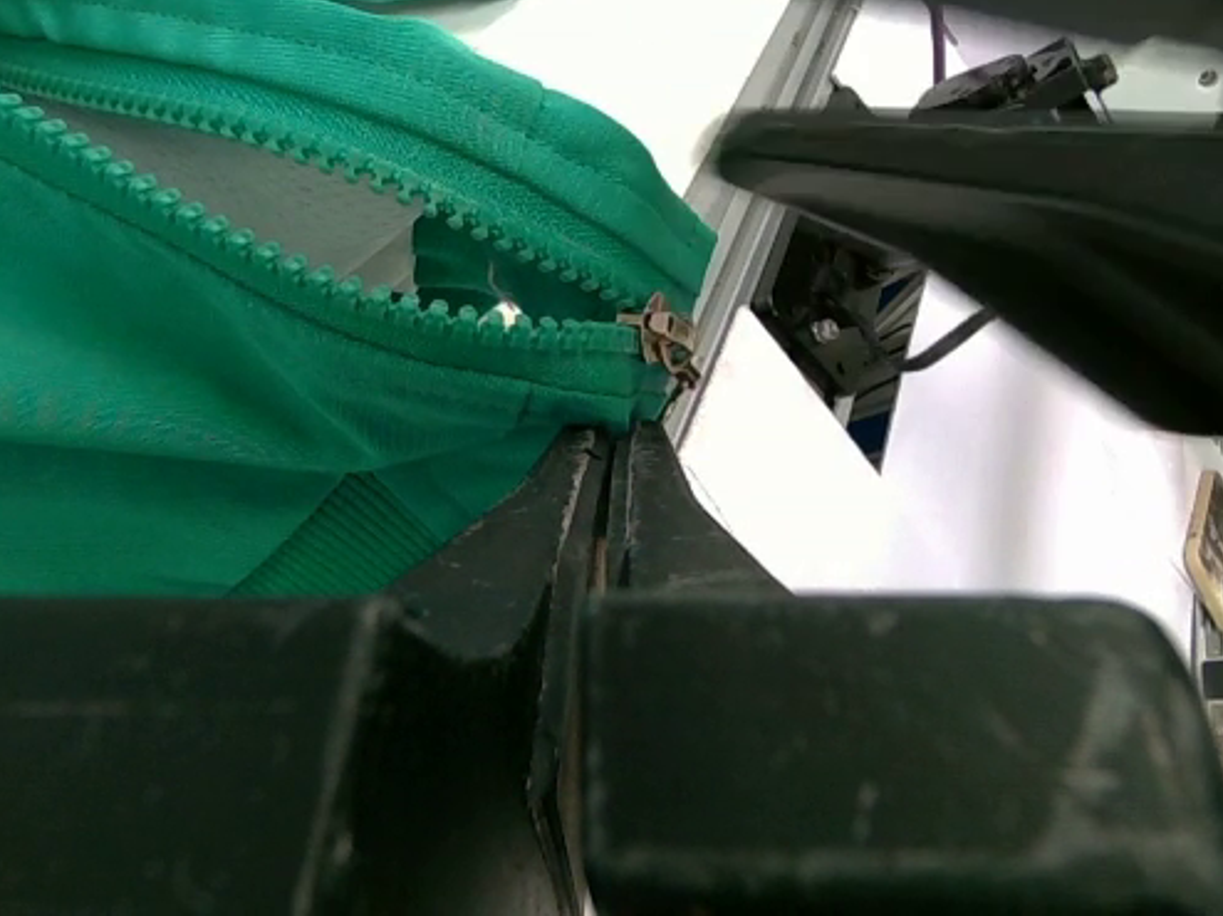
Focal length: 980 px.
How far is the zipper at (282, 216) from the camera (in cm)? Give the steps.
Actual span ≈ 1.9 cm
Edge pixels: (263, 275), (308, 139)
Span in the image = √((308 − 263)² + (275 − 139)²) = 143 px
Distance from the camera = focal length × actual span ÷ span in the image = 980 × 1.9 ÷ 143 = 13.0 cm
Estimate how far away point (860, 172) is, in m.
0.102
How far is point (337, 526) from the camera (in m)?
0.159
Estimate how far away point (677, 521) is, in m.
0.100
